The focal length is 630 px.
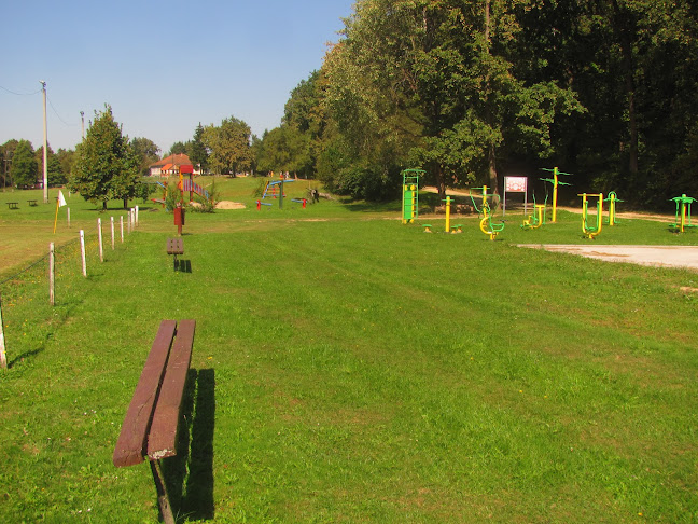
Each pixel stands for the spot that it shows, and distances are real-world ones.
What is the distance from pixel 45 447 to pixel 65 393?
120cm

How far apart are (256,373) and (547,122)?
91.9 ft

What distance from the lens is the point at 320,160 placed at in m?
58.1

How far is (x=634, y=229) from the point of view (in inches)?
925

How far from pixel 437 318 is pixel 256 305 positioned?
9.75 feet

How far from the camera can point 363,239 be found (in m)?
20.4

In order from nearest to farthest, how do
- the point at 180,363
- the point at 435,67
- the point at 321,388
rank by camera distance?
the point at 180,363 < the point at 321,388 < the point at 435,67

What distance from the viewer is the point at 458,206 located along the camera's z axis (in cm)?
3878

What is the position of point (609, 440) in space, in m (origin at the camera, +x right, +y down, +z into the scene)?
(2.05, 1.41, 4.95)

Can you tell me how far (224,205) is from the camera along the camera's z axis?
47.2 meters

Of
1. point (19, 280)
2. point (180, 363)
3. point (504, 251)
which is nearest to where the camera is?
point (180, 363)

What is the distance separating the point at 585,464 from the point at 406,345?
3365 millimetres

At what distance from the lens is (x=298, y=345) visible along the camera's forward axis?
304 inches

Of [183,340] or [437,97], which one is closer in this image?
[183,340]

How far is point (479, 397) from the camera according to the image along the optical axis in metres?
5.90

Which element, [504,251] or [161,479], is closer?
[161,479]

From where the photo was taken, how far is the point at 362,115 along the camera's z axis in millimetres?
35094

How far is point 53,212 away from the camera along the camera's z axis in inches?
1606

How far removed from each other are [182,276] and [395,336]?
20.8ft

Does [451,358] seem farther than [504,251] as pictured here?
No

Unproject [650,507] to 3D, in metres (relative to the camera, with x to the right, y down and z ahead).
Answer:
(1.91, 1.55, 3.97)

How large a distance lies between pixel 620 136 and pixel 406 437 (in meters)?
37.8

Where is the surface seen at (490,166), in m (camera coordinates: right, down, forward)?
(7.69, -5.18, 34.06)
